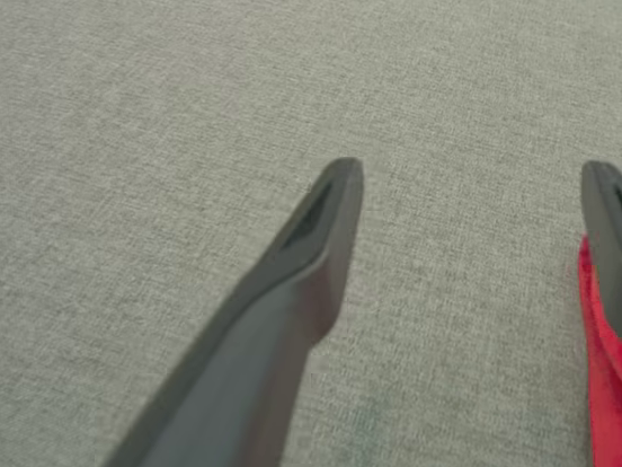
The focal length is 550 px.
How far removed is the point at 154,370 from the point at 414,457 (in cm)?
7.6

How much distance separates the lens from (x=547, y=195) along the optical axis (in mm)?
197

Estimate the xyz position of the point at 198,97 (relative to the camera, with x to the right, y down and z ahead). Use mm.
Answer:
(-46, -57, 240)

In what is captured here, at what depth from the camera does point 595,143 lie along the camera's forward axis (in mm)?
211

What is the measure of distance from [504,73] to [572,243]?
100 millimetres

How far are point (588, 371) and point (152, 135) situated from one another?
0.178m

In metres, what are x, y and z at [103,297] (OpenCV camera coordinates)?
(-0.060, 0.018, 0.188)

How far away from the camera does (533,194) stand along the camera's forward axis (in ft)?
0.646

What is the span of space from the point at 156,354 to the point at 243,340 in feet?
0.354

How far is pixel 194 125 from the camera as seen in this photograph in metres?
0.230

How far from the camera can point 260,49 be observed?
0.852 ft

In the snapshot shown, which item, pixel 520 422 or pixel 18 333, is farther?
pixel 18 333

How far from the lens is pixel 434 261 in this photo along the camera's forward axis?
0.603 feet

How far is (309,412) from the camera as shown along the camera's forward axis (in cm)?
16.2

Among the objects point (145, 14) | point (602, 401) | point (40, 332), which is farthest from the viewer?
point (145, 14)

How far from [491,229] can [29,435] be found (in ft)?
0.473

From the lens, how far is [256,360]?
7.5 centimetres

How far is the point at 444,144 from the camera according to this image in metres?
0.215

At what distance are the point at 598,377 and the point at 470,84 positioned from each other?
0.141 m

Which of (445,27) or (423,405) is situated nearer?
(423,405)

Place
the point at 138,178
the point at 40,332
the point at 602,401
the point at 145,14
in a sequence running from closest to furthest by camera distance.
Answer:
the point at 602,401, the point at 40,332, the point at 138,178, the point at 145,14

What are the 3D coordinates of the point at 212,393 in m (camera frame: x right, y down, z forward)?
(-0.011, 0.018, 0.071)

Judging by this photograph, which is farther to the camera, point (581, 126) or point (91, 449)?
point (581, 126)
